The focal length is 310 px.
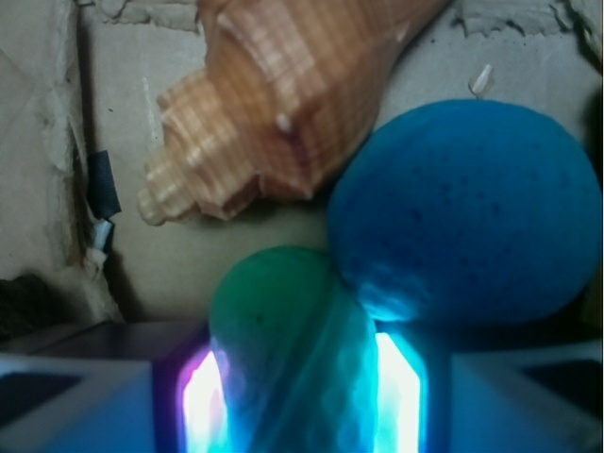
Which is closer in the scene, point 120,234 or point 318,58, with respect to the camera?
point 318,58

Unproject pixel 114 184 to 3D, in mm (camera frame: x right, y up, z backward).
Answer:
(-37, 10, -65)

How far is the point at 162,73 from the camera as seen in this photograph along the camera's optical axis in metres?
0.060

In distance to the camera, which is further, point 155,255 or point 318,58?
point 155,255

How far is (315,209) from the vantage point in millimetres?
62

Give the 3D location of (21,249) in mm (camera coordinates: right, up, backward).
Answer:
(-62, -4, -68)

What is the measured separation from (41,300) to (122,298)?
0.018 m

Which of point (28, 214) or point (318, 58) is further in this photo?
point (28, 214)

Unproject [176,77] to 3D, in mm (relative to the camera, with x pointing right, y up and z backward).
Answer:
(-22, 30, -60)

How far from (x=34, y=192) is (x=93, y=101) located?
0.97 inches

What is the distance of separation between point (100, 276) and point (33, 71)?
0.047 m

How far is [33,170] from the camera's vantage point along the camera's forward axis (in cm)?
6.4

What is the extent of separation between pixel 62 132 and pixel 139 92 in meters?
0.017

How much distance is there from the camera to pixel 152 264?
0.068 meters

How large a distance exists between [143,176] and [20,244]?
0.036 m

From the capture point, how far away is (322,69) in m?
0.041

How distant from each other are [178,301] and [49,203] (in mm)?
33

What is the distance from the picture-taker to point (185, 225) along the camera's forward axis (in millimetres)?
66

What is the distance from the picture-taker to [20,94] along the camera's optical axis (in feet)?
0.204

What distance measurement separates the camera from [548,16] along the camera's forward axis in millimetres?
51

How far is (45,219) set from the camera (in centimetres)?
6.6
